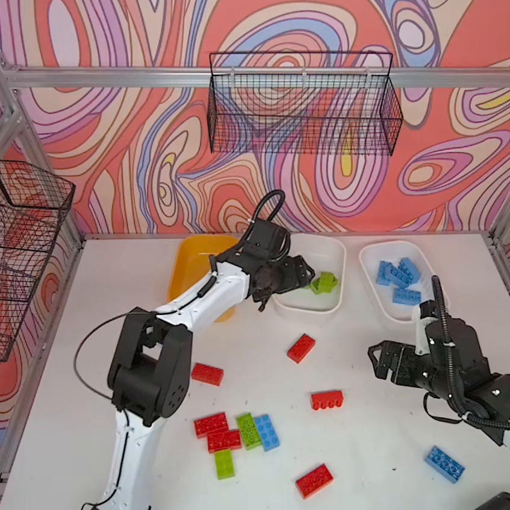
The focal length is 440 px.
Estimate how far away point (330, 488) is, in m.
0.815
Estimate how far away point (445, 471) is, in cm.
82.1
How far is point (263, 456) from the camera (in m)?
0.852
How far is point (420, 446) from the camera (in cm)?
86.1
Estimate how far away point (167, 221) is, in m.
1.250
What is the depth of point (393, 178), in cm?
116.4
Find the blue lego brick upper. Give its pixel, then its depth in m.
(386, 273), 1.114 m
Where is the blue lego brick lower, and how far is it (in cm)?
(403, 277), 111.6 cm
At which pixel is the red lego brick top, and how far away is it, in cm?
(298, 353), 99.0 cm
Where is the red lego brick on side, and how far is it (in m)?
(319, 400), 0.900 m
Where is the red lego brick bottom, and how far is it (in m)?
(317, 480), 0.811 m
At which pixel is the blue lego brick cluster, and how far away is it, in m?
(266, 426), 0.875 m
